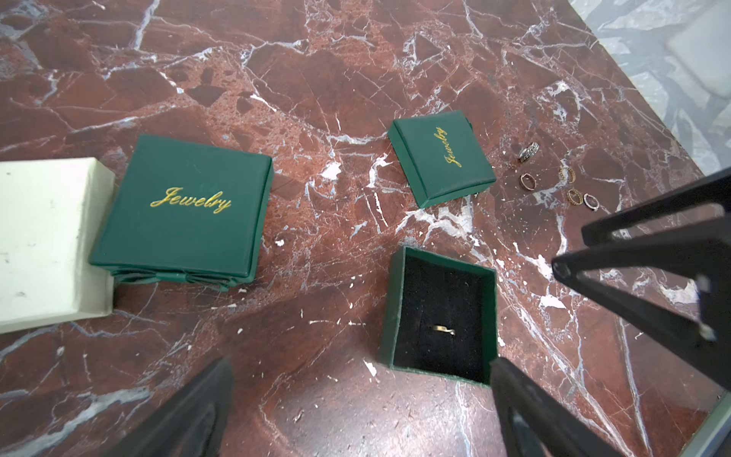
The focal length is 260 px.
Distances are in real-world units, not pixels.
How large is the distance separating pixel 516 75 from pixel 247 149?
37.3cm

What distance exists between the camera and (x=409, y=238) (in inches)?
9.31

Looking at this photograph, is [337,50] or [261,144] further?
[337,50]

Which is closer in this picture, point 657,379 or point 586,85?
point 657,379

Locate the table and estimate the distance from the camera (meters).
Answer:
[316,79], 0.271 meters

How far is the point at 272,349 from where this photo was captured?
0.589ft

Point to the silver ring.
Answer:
(529, 151)

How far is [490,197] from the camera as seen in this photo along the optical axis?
0.908 feet

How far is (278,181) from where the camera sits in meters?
0.22

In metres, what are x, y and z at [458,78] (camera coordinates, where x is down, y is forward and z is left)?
(-0.179, 0.330, -0.121)

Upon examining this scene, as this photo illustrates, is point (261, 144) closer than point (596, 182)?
Yes

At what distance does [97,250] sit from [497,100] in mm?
411

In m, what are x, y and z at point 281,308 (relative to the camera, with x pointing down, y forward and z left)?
(0.056, 0.190, 0.061)

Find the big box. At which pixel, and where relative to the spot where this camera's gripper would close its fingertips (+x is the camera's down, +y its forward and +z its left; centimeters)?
[182,205], offset (-6.3, 6.8, 11.6)

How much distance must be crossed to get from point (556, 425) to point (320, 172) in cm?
21.4

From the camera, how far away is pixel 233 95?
0.24 meters

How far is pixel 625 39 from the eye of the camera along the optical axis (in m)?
0.47

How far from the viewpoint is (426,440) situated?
0.606 feet

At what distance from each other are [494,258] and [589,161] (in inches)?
8.69

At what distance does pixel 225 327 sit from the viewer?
177 millimetres
